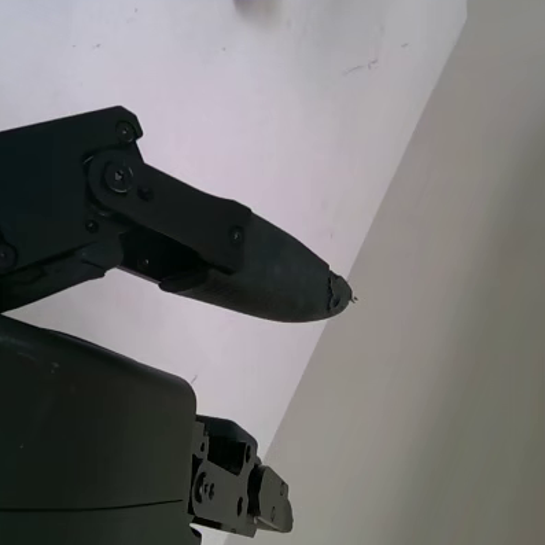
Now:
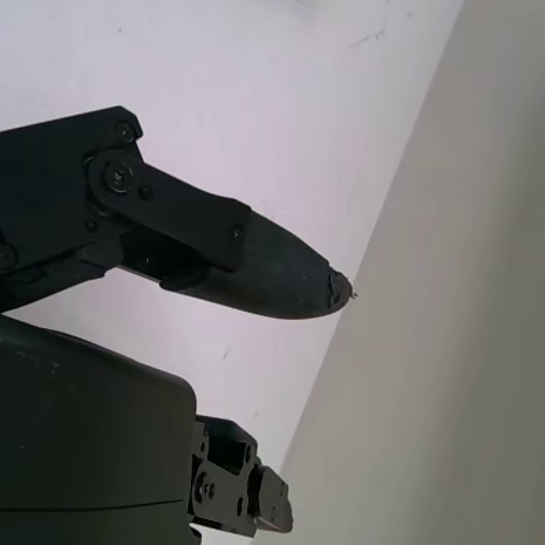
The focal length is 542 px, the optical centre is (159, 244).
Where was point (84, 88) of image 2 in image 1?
[57, 102]
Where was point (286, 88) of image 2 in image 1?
[273, 112]
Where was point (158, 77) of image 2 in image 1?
[137, 94]
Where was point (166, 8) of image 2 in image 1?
[150, 25]
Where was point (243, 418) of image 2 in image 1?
hidden
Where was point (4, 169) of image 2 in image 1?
on the gripper
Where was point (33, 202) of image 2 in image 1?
on the gripper
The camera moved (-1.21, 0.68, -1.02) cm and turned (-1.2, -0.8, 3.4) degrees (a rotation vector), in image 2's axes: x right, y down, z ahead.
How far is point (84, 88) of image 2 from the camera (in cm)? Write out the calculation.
In image 1: (57, 102)
Lens distortion: small
With the camera's turn undone = (57, 102) rotated by (1.2, 0.8, -3.4) degrees = (56, 96)
Disparity in x = 56 - 84 = -28 px
Pixels from centre = 56 - 159 = -103 px
Depth = (focal length · move right - pixels from centre · move ahead) / disparity = (542 · (-1.21) - (-103) · (-1.02)) / (-28) = (-655.82 - 105.06) / (-28) = -760.88 / (-28) = 27.2 cm
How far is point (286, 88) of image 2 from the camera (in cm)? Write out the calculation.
In image 1: (273, 112)
Lens distortion: small
With the camera's turn undone = (273, 112) rotated by (1.2, 0.8, -3.4) degrees = (273, 93)
Disparity in x = 273 - 286 = -13 px
Pixels from centre = 273 - 159 = 114 px
Depth = (focal length · move right - pixels from centre · move ahead) / disparity = (542 · (-1.21) - 114 · (-1.02)) / (-13) = (-655.82 - (-116.28)) / (-13) = -539.54 / (-13) = 41.5 cm
